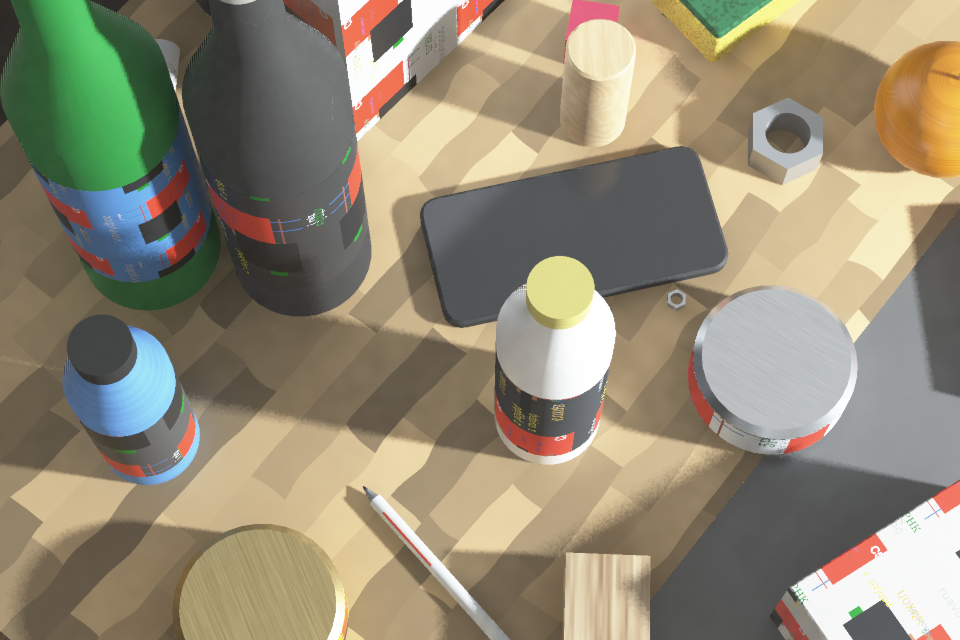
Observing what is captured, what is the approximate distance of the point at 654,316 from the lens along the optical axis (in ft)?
3.265

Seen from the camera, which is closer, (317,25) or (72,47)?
(72,47)

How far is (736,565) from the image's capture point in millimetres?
946

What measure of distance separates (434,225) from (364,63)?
0.322ft

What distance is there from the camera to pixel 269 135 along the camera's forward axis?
811 millimetres

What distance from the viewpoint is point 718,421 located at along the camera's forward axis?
94.9cm

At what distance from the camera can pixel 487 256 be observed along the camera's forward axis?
99.9cm

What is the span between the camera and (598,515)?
0.955 m

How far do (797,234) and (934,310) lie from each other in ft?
0.277

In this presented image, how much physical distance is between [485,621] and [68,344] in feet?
0.827

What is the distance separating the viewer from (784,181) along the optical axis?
3.345 ft

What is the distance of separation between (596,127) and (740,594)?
10.40 inches

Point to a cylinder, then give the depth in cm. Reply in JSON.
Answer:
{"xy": [596, 82], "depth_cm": 96.2}

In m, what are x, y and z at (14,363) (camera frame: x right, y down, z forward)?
(-0.249, 0.023, 0.985)

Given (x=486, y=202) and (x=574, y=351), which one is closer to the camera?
(x=574, y=351)

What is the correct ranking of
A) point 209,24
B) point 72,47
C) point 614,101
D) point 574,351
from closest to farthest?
point 72,47
point 574,351
point 614,101
point 209,24

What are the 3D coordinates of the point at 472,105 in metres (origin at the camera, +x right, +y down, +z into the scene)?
(-0.004, -0.121, 1.042)

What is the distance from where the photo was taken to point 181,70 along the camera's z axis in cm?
105.0
